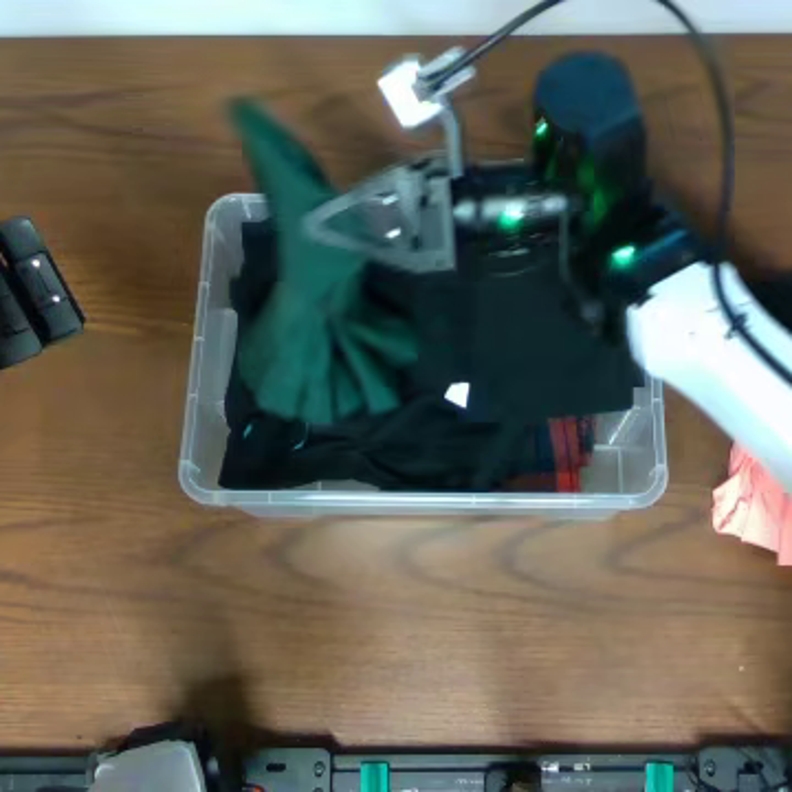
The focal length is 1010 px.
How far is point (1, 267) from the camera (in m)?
0.503
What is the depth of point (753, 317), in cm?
54.7
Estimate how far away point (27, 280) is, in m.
0.527
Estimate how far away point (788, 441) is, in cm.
49.7
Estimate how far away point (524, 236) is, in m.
0.647
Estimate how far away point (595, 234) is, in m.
0.619
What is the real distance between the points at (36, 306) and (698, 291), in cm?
36.1
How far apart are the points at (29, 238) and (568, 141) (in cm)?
29.8
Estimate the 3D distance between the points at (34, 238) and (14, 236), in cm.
1.0
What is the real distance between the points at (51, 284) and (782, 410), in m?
0.383
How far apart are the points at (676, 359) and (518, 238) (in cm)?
14.1
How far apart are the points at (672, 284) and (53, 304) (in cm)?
34.1
